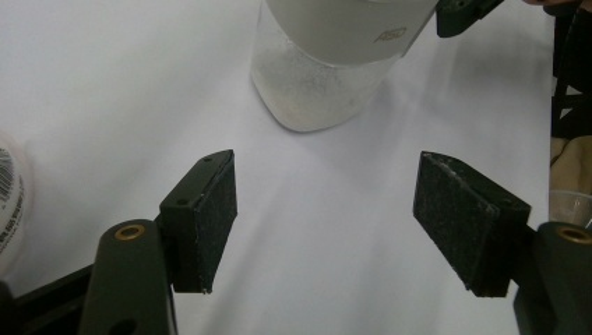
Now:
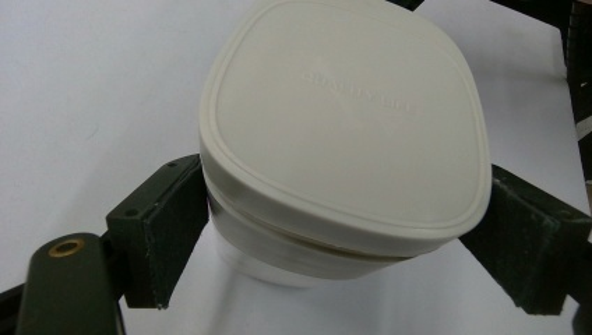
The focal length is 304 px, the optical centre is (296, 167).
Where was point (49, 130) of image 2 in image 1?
out of view
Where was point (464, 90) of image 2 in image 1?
out of view
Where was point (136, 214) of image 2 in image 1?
on the gripper
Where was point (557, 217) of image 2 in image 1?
on the gripper
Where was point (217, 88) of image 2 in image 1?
out of view
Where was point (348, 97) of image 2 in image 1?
out of view
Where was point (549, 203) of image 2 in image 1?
on the gripper
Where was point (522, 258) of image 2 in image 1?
on the gripper
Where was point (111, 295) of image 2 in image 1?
on the gripper
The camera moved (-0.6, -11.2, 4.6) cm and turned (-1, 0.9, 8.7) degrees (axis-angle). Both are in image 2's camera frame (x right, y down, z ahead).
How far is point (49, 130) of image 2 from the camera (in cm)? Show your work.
In image 1: out of view, so can't triangulate
Depth: about 17.9 cm
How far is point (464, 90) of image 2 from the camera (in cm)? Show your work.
In image 1: out of view, so can't triangulate
Depth: about 8.1 cm
